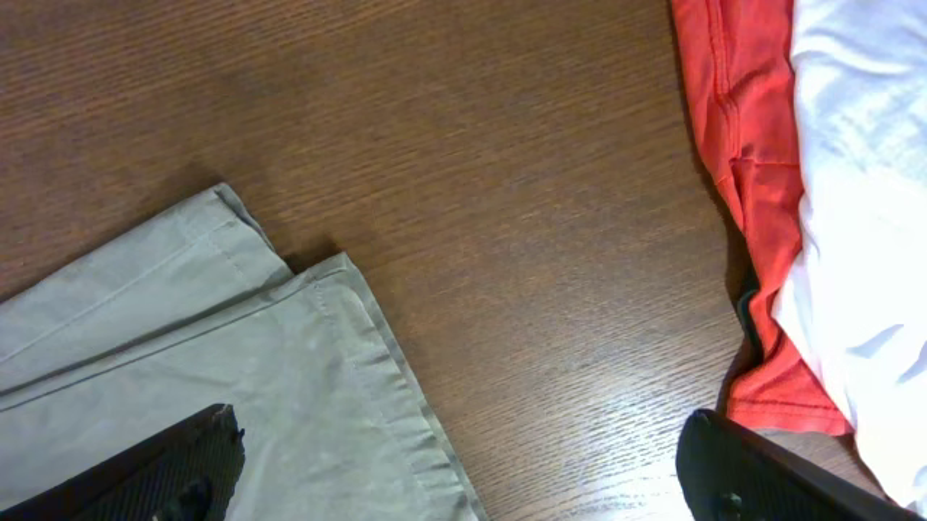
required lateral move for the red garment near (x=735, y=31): Right.
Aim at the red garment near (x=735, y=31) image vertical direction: Up.
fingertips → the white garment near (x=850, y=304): 23.9 cm.
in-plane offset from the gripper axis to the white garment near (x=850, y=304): Right 19.4 cm / down 4.6 cm.
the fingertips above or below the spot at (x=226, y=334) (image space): Below.
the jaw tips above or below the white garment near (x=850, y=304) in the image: Below.
